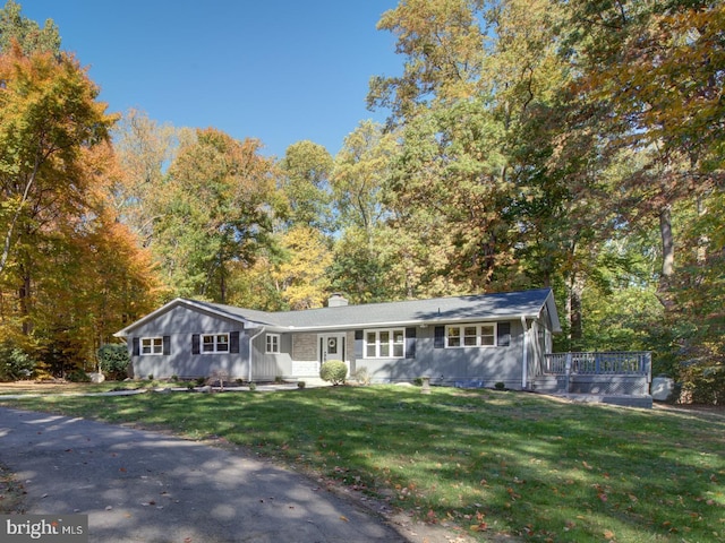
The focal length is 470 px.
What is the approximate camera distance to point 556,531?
434cm

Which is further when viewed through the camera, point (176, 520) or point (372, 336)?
point (372, 336)

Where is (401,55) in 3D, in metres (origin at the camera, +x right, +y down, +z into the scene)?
(2.48, -13.71, 29.66)

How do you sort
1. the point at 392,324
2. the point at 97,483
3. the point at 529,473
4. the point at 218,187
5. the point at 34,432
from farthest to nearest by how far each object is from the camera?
the point at 218,187 > the point at 392,324 > the point at 34,432 > the point at 529,473 > the point at 97,483

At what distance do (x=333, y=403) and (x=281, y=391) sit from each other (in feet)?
11.9

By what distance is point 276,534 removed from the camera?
393 centimetres

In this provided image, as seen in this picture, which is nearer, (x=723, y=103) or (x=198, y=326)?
(x=723, y=103)

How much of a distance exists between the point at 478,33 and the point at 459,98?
14.7ft

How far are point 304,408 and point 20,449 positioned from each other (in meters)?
5.83

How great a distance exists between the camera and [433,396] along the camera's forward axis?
14.3 m

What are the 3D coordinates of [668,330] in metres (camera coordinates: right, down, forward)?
(12.22, 2.37, 18.62)

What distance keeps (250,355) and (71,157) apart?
1092 centimetres

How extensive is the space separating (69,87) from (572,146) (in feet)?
63.1

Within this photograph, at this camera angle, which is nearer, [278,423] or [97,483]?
[97,483]

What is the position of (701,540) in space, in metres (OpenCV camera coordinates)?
(3.10, 2.46, 4.27)

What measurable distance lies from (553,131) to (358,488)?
18458 millimetres

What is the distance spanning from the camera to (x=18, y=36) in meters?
24.4

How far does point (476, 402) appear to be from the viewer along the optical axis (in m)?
13.3

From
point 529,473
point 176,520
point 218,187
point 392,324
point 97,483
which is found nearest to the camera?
point 176,520

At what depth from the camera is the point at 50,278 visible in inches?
810

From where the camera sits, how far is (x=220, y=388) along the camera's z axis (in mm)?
16594

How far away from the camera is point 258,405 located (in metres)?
11.7

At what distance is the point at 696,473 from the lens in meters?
6.44
